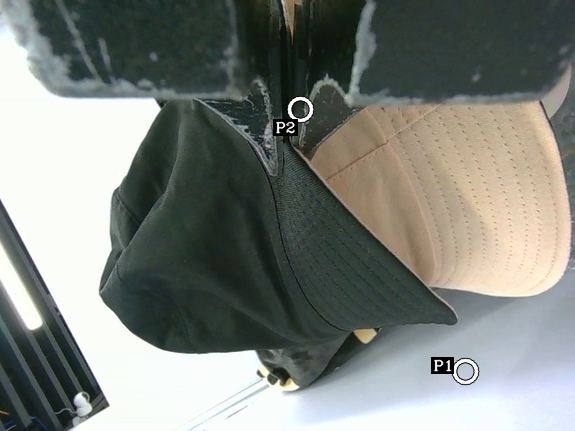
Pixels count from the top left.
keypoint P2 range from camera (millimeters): 80
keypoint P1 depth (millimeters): 462
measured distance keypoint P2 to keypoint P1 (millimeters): 508
